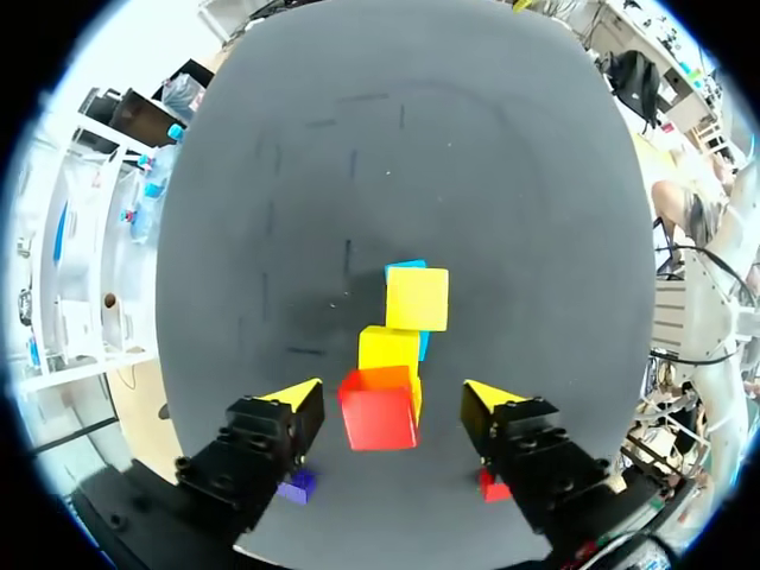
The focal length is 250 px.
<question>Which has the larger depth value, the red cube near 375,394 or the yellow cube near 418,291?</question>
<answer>the yellow cube</answer>
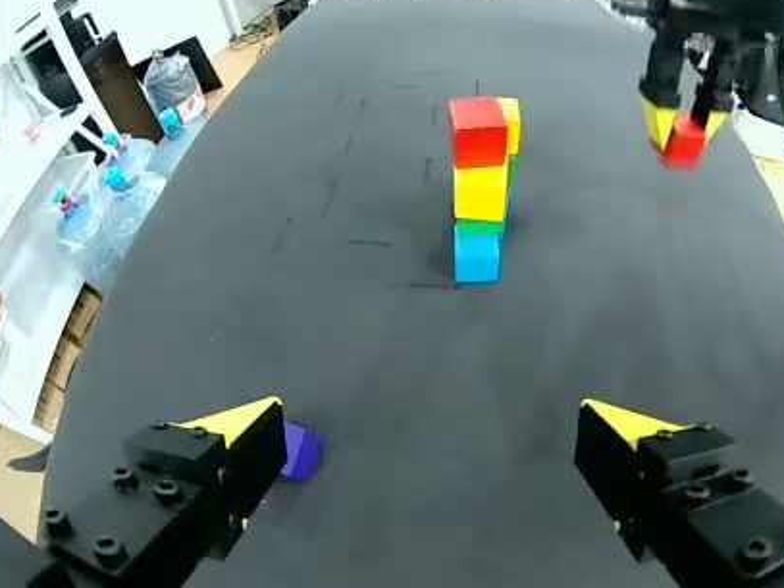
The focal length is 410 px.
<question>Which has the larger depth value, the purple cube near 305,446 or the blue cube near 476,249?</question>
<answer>the blue cube</answer>
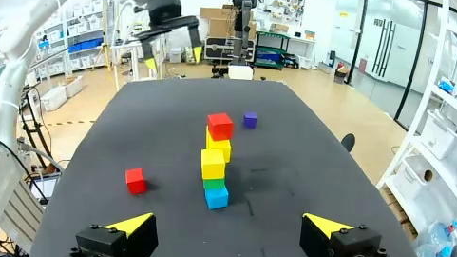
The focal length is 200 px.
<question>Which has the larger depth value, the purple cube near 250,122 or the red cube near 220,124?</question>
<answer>the purple cube</answer>
